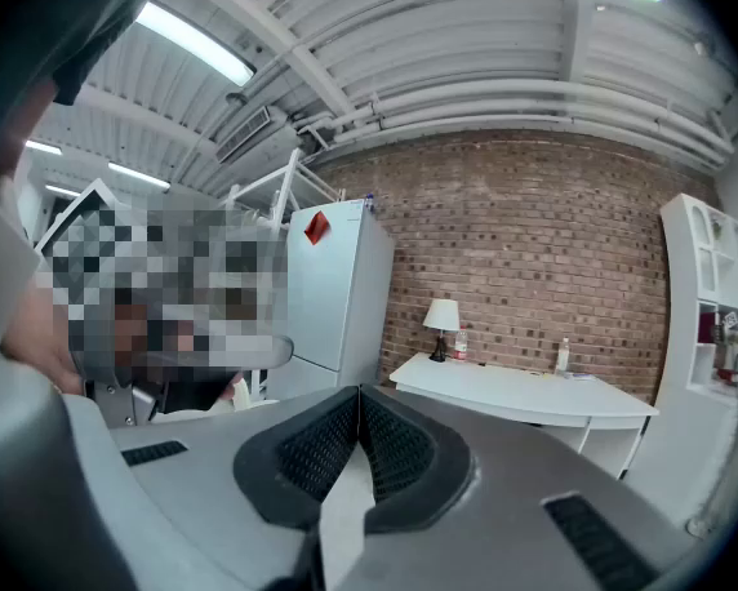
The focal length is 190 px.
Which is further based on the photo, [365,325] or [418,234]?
[418,234]

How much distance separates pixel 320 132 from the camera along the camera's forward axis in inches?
58.81

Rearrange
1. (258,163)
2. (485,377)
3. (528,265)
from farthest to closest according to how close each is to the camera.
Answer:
(258,163) → (528,265) → (485,377)

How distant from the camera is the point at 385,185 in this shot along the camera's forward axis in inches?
58.92

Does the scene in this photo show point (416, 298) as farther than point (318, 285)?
Yes

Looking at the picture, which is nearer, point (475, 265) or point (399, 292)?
point (475, 265)

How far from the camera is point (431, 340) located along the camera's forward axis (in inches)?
49.15

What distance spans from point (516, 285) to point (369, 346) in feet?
3.201

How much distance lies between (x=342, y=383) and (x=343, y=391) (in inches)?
35.77

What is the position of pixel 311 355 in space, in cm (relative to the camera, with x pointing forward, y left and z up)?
(92.7, 28.4, -30.1)

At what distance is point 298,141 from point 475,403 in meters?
2.443

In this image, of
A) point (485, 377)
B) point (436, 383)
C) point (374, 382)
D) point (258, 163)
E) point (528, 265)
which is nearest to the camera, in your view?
point (436, 383)

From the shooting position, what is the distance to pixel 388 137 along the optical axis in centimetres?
145.9

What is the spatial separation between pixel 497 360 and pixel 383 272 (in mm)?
892

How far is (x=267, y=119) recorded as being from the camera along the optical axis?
128.4 cm

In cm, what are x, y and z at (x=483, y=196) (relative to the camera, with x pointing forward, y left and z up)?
(115.2, -78.9, 67.0)

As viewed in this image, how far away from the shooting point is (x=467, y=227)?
3.925 ft

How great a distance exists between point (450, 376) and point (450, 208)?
108.2 cm

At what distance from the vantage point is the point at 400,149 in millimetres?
1460

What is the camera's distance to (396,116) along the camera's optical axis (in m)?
1.203

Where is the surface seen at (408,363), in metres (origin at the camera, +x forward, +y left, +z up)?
(0.972, -0.204, -0.349)

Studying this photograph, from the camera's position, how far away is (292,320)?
1.002 meters

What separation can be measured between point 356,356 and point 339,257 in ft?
1.728
